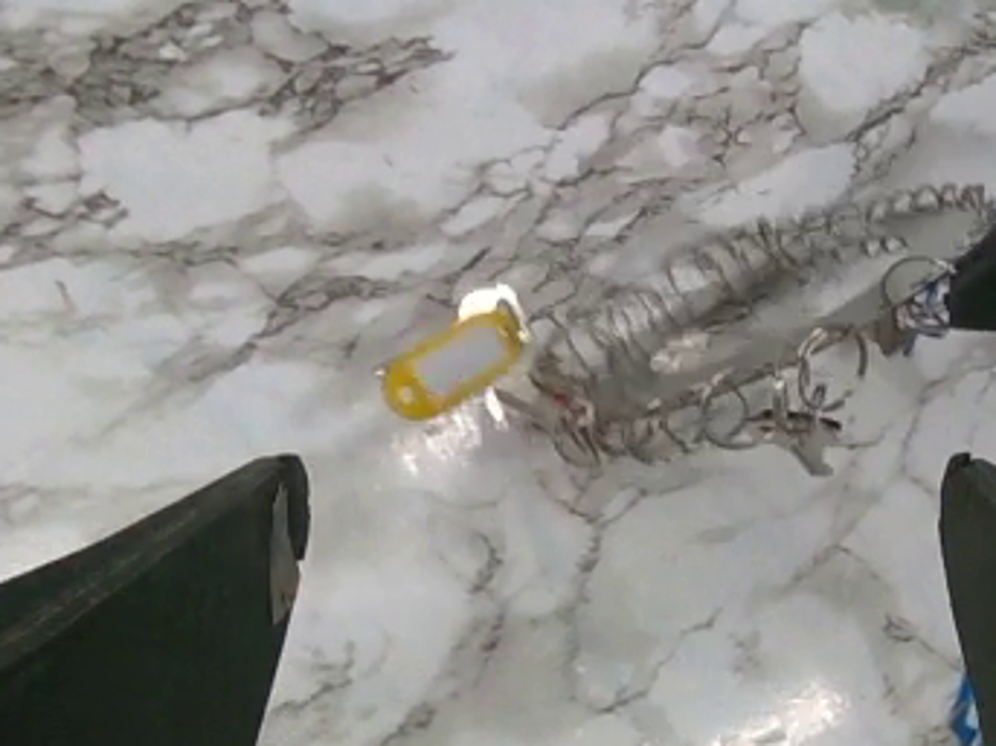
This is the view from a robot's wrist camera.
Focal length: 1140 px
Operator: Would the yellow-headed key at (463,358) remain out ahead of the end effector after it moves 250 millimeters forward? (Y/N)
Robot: N.
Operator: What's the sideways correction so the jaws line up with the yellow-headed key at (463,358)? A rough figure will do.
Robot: 61 millimeters to the left, more or less.
